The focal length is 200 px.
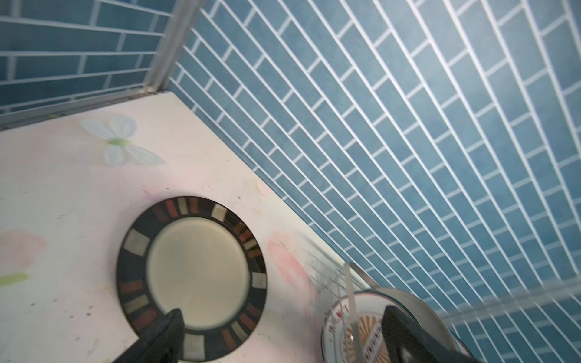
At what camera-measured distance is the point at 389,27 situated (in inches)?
15.54

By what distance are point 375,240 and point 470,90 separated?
42.8 cm

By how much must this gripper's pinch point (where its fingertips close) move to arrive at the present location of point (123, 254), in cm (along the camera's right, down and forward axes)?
(-18.2, 0.8, 13.8)

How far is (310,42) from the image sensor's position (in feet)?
1.400

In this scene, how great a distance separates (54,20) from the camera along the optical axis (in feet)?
0.945

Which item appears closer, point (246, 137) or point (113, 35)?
point (113, 35)

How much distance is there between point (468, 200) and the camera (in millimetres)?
546

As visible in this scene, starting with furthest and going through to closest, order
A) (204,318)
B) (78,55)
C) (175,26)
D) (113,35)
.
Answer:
(175,26)
(113,35)
(78,55)
(204,318)

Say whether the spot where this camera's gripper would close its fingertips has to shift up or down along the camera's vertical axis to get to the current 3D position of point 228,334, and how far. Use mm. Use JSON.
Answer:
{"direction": "down", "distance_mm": 124}

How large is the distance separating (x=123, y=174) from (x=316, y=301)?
17.70 inches

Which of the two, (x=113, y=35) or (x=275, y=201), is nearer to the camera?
(x=113, y=35)

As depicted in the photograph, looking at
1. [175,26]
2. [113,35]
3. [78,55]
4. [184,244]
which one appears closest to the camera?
[184,244]

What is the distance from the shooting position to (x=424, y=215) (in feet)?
1.935

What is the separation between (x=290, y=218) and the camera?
585mm

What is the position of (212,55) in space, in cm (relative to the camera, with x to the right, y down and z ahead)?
(-16.2, -30.7, 46.9)

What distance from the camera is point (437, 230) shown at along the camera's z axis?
23.93 inches

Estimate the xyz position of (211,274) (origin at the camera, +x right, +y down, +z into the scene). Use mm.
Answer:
(-115, 114, 326)

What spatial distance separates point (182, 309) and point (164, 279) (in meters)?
0.045

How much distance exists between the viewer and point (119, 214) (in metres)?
0.277

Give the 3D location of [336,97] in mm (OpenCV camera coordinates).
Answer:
(124, -218, 472)

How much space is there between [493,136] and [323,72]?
16.11 inches

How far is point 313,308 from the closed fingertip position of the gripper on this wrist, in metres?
0.415

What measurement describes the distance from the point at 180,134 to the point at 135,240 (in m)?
0.268

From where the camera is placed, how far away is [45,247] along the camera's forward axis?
210 millimetres

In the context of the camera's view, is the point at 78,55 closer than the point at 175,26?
Yes

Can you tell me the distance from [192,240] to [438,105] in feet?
1.846

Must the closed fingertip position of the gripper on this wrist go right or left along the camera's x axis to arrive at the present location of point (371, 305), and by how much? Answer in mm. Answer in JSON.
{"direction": "right", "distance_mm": 183}
